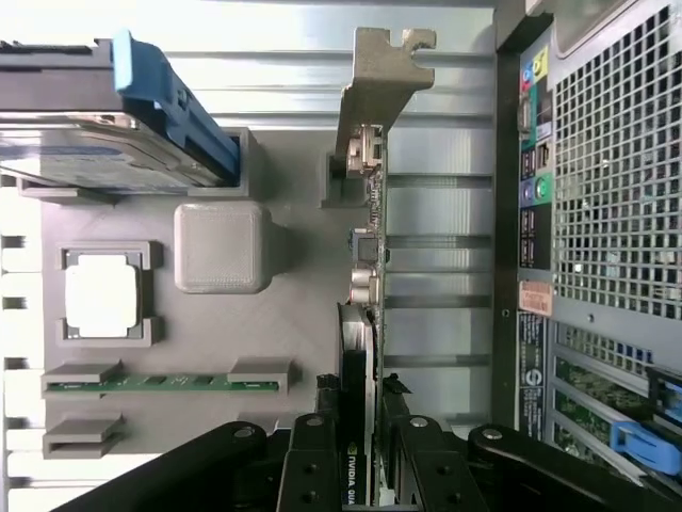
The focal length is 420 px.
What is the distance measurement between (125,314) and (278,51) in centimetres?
19.3

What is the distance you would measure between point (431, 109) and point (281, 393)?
20.4 cm

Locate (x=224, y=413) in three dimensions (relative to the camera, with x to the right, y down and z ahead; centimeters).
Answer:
(-7.5, 9.9, 27.2)

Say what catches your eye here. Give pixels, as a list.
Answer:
- card [364, 267]

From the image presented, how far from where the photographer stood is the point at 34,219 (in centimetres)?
27.3

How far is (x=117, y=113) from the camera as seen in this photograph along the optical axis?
11.9 cm

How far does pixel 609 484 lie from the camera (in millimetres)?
80

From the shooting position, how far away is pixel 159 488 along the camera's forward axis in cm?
7.9

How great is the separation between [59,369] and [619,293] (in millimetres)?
304

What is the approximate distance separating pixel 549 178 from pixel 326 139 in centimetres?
13.4

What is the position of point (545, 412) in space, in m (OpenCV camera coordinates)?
(0.131, 0.096, 0.265)

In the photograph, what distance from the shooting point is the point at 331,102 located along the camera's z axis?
0.275 meters

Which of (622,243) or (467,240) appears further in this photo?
(467,240)

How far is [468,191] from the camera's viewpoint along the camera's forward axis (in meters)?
0.278

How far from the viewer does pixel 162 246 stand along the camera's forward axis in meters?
0.268

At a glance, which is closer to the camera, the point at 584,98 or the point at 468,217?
the point at 584,98

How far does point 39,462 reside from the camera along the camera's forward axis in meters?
0.279

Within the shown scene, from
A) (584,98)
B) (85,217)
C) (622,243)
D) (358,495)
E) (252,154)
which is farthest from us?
(85,217)
